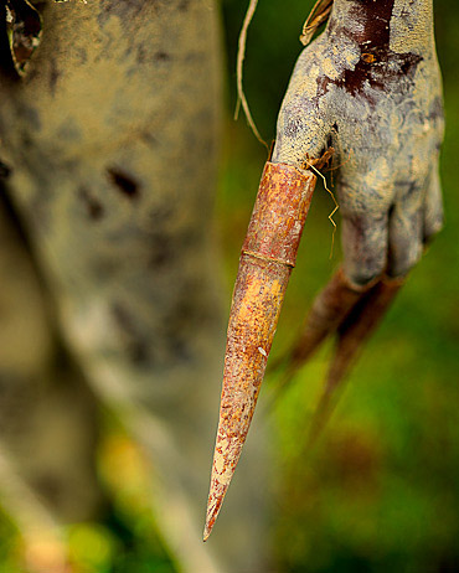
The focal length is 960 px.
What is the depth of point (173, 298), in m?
0.731
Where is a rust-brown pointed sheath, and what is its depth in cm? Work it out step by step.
Position in the image: (256, 314)
Edge pixels: (204, 537), (285, 165)
Apparent size = √((285 - 204)² + (537 - 165)²) = 381 px
Real size ≈ 20.0 cm
Distance = focal length · real size / apparent size = 960 · 20.0 / 381 = 50.4 cm
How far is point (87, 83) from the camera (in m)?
0.583
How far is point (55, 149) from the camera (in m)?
0.625
